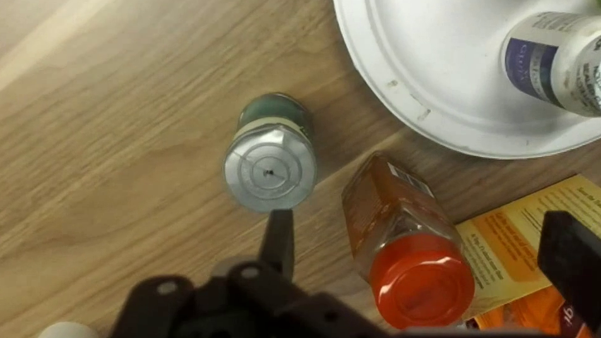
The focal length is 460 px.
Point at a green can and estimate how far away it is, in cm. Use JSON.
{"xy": [270, 163], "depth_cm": 21.6}
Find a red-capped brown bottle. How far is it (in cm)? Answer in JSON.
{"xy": [403, 239], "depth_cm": 20.4}
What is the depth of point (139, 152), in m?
0.28
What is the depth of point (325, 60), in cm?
26.5
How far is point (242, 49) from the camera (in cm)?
26.0
